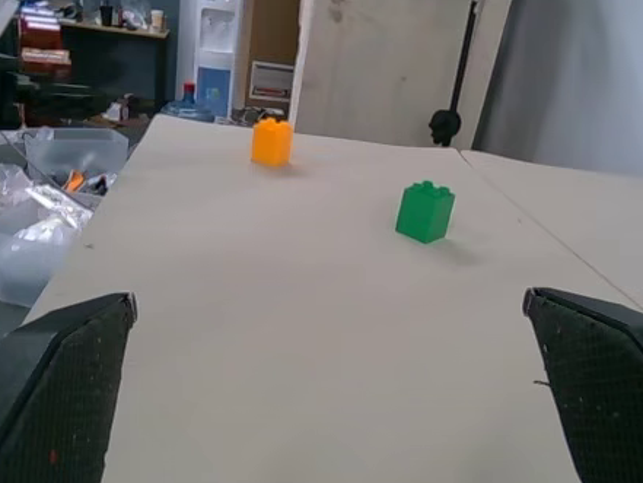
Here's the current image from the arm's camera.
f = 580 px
**Question:** Leave the leftmost of the two items and take the other. Which one gets taken, the orange-yellow cube at (273,137) or the green cube at (425,212)?
**Answer:** The green cube

**Question:** Of the green cube at (425,212) or the orange-yellow cube at (273,137), which would a left-moving sweep hit last?
**Answer:** The orange-yellow cube

**Question:** If the items were listed from top to bottom as they appear in the image, would the orange-yellow cube at (273,137) come before the green cube at (425,212)?
**Answer:** Yes

**Question:** If someone viewed this photo upside down, would the orange-yellow cube at (273,137) look higher than the green cube at (425,212) to them?
**Answer:** No

